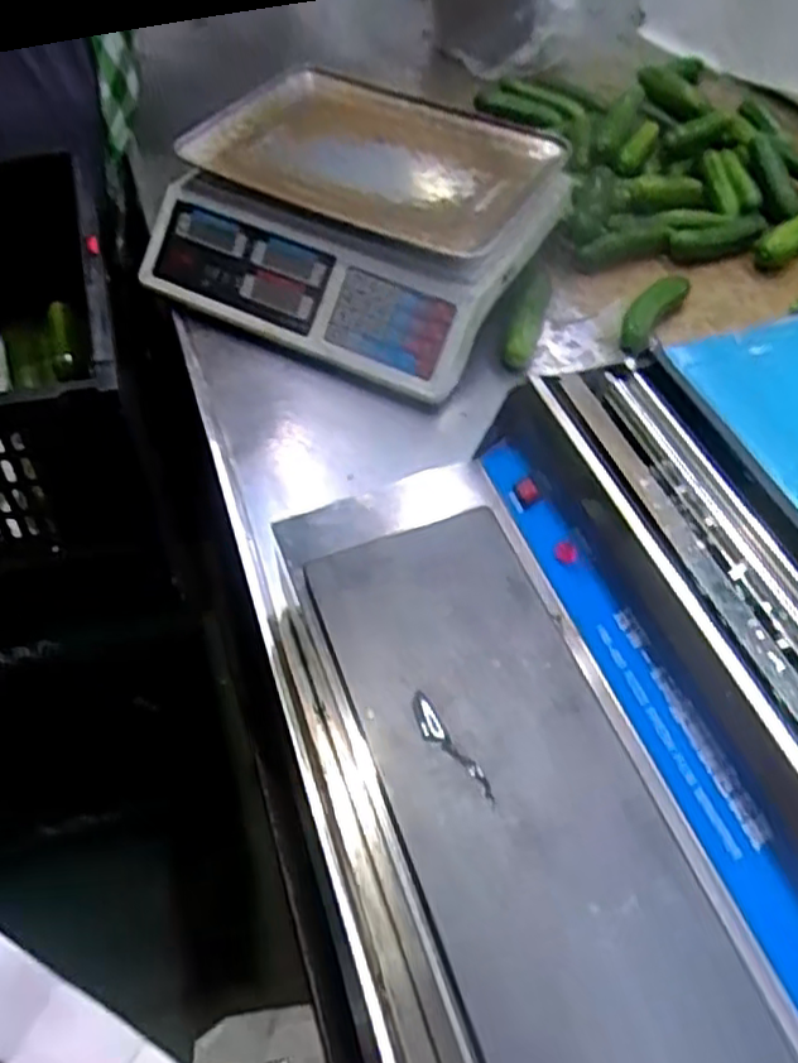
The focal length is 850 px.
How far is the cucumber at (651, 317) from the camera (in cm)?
87.9
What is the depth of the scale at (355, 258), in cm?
87.4
